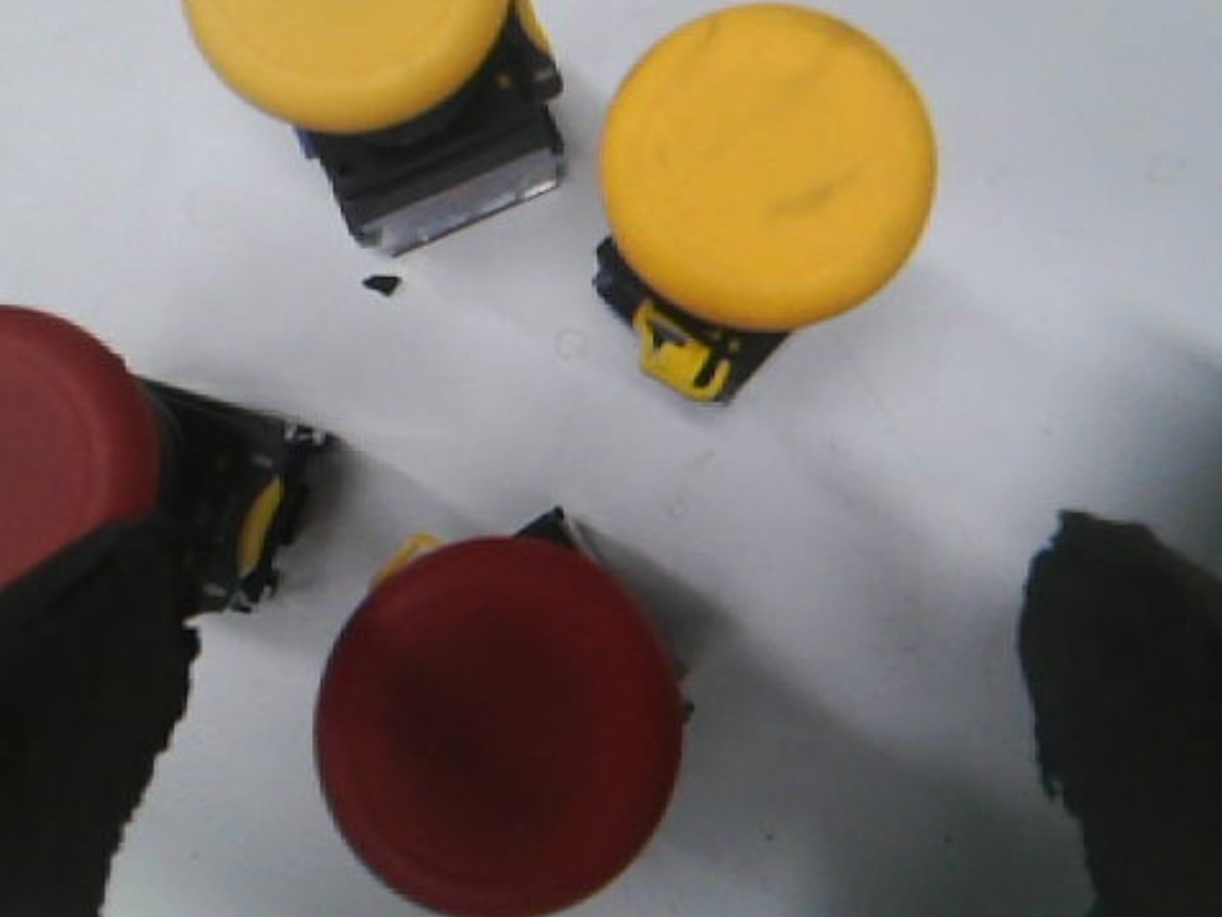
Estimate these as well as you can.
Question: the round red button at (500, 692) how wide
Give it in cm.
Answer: 3.8 cm, roughly.

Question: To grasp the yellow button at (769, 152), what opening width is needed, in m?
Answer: roughly 0.037 m

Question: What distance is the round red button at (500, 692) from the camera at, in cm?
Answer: It's 13.0 cm away.

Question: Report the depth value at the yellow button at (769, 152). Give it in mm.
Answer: Somewhere near 140 mm.

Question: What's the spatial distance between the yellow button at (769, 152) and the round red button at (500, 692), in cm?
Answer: 6.5 cm or so.

